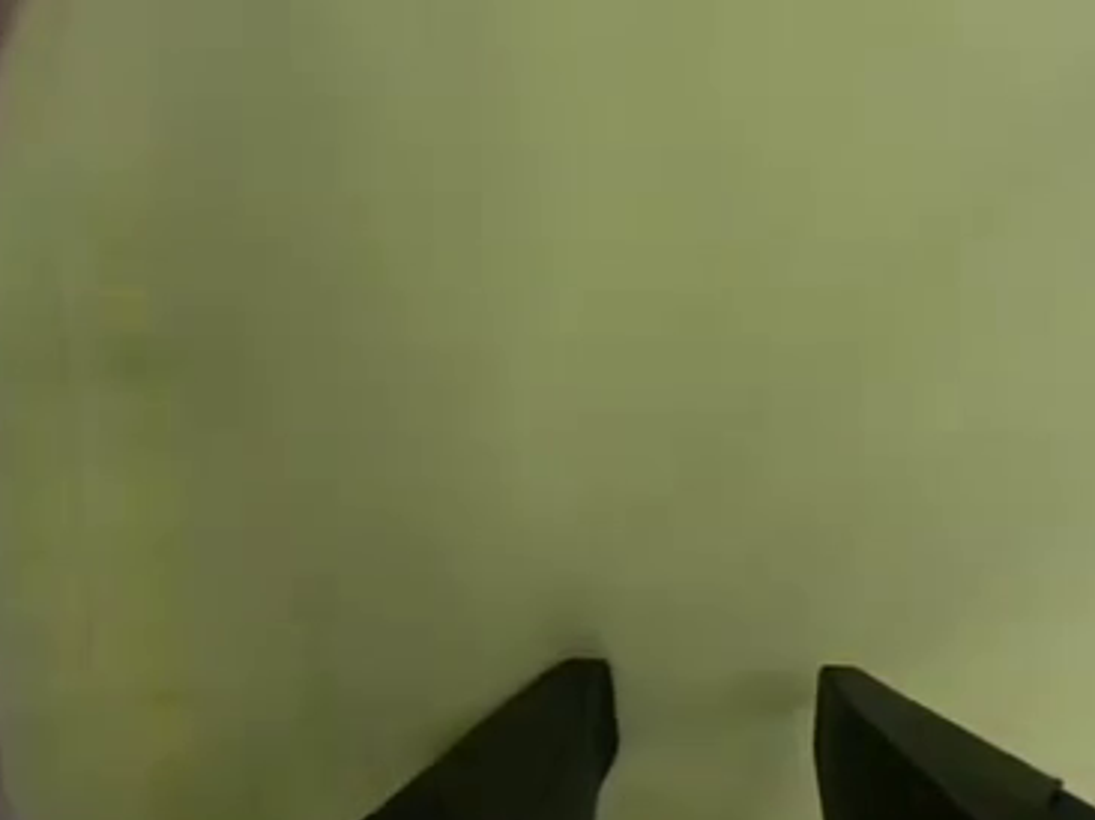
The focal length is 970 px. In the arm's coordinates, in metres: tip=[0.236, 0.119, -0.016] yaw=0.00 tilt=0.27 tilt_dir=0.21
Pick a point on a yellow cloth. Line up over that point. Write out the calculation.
Yellow cloth: pixel (713, 357)
Where the gripper would land: (704, 695)
Error right in the image ≈ 0.000 m
Error up in the image ≈ 0.040 m
Image right, in the arm's axes = (cos(yaw), sin(yaw)) = (cos(0.00), sin(0.00)) = (1.000, 0.000)
Image up, in the arm's axes = (-sin(yaw), cos(yaw)) = (0.000, 1.000)
Move = error right × image right + error up × image up = 0.000 × (1.000, 0.000) + 0.040 × (0.000, 1.000) = (0.000, 0.040) m
Target = tip + move = (0.236, 0.119) + (0.000, 0.040) = (0.236, 0.159) m
Distance to move = √(0.000² + 0.040²) = 0.040 m
Lined up before the move (within 0.02 m)? 0.040 ≥ 0.02, so no
